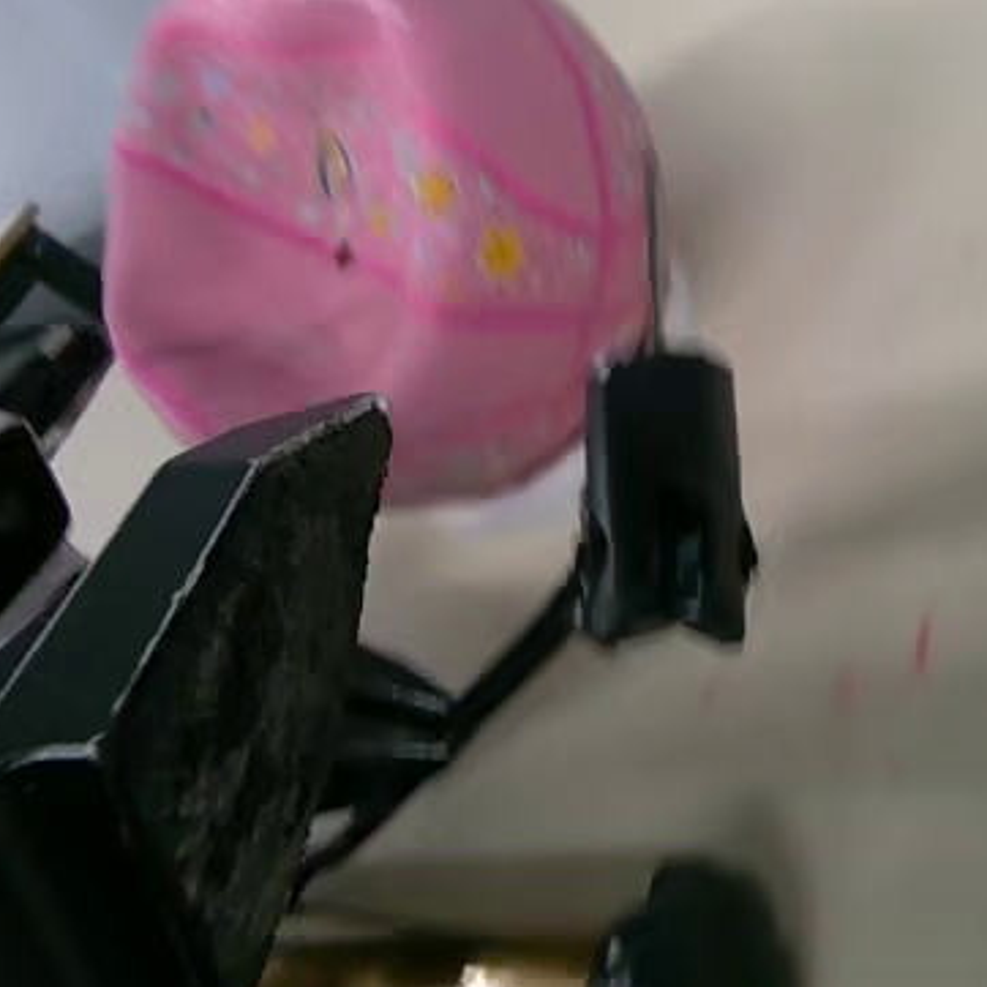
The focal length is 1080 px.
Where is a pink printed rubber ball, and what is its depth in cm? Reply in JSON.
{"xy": [377, 170], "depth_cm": 27.3}
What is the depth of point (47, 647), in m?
0.060
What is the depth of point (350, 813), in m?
0.220
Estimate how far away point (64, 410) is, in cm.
23.1
